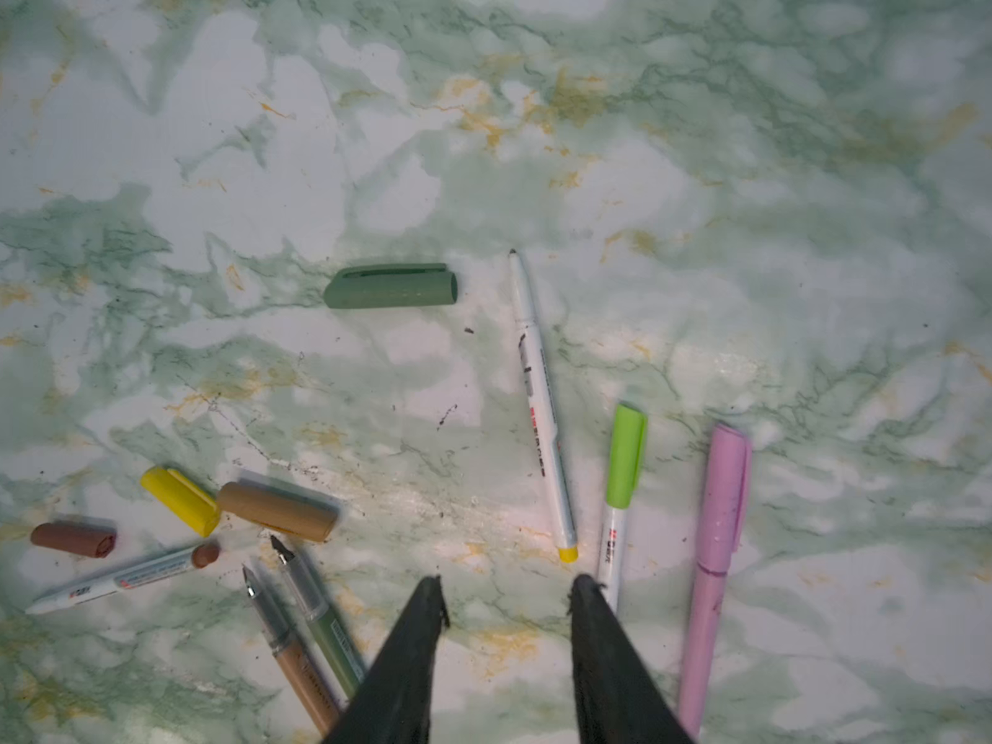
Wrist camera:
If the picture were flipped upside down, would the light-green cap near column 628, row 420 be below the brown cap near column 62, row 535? yes
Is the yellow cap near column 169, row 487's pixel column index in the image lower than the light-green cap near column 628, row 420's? yes
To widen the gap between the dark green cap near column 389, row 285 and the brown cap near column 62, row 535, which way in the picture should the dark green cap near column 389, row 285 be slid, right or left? right
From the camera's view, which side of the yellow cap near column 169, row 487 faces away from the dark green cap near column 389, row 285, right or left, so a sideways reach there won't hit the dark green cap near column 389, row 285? left
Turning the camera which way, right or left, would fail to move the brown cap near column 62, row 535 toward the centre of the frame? right
